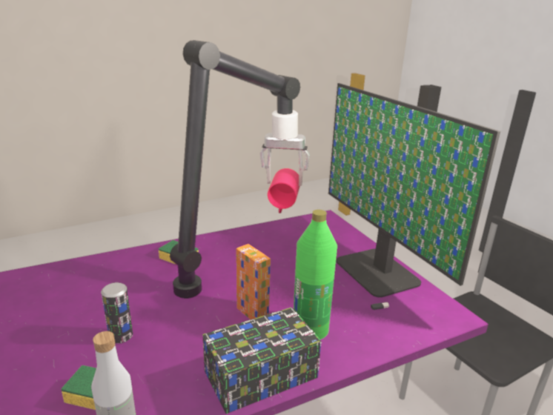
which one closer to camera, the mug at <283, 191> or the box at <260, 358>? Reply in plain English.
The box is closer to the camera.

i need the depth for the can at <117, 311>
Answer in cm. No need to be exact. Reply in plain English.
Looks like 97 cm.

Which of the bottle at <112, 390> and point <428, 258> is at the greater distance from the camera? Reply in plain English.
Point <428, 258>, by depth.

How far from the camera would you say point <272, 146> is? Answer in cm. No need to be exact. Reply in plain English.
Estimated at 127 cm.

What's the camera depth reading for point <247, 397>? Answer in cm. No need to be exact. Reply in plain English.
The depth is 86 cm.

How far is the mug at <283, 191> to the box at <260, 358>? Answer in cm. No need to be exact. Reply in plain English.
About 66 cm.

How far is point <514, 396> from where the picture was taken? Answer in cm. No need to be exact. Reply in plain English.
Roughly 209 cm from the viewpoint.

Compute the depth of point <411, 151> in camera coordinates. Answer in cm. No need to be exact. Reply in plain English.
Depth: 110 cm.

